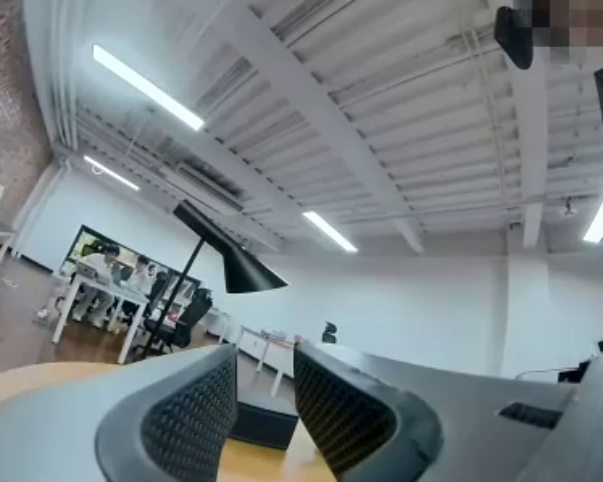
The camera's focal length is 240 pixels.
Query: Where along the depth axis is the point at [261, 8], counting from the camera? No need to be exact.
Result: About 1.4 meters
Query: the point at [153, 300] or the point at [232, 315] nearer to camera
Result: The point at [153, 300]
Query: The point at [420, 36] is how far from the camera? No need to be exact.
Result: About 1.4 meters
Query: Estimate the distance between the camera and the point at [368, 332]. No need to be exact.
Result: About 3.9 meters
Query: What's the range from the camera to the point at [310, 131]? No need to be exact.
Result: About 2.6 meters
